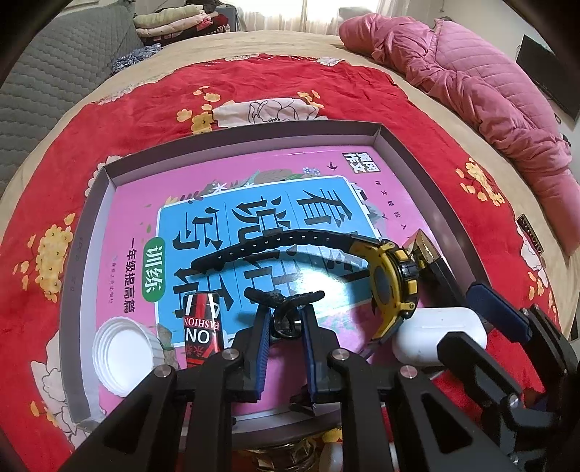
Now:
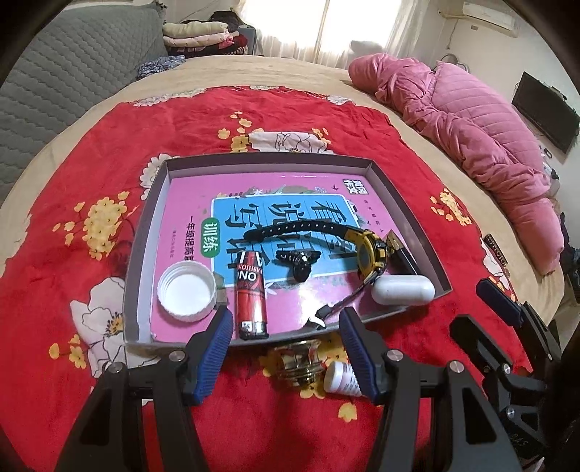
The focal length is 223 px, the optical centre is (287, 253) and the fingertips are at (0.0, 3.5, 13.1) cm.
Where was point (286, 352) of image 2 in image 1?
[261, 456]
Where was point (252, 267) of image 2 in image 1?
[202, 322]
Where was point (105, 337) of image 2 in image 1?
[63, 408]
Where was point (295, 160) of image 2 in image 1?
[274, 134]
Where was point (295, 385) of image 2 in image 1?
out of view
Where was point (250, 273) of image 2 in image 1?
[200, 331]
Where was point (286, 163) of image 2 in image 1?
[261, 140]
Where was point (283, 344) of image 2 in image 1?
[256, 448]
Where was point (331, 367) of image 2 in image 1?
[327, 451]
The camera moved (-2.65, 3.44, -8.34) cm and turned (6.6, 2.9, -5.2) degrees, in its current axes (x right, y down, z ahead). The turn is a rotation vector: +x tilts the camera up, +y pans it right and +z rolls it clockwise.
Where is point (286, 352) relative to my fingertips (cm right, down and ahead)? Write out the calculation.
Same point in image 1: (261, 456)
Lens distortion: too large to triangulate
Depth ~ 14.8 cm
Right of the camera ~ -0.1 cm
Down from the camera ~ 7.0 cm
Offset = (right, down, depth) - fingertips = (-0.1, 7.0, 14.8) - (0.0, 3.5, 13.1) = (-0.1, 3.5, 1.7) cm
Would the fingertips close on that exact spot? no
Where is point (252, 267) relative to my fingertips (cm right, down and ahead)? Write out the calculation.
Same point in image 1: (202, 322)
Lens distortion: small
Corrected for the turn = (202, 322) rotated by (-6.6, -2.9, 5.2) degrees = (177, 344)
Disparity in y = 344 - 267 = 77 px
Pixels from centre = 344 - 253 = 91 px
Depth = (focal length * move down - pixels from centre * move ahead) / disparity = (223 * 3.44 - 91 * (-8.34)) / 77 = (767.12 - (-758.94)) / 77 = 1526.06 / 77 = 19.8 cm
Right of the camera = (x - centre x) * depth / focal length = (252 - 287) * 19.8 / 223 = -3.1 cm
Down from the camera = (y - centre y) * depth / focal length = (267 - 253) * 19.8 / 223 = 1.2 cm
Offset = (right, down, depth) - fingertips = (-3.1, 1.2, 19.8) - (0.0, 3.5, 13.1) = (-3.1, -2.3, 6.7) cm
Would the fingertips close on that exact spot? no
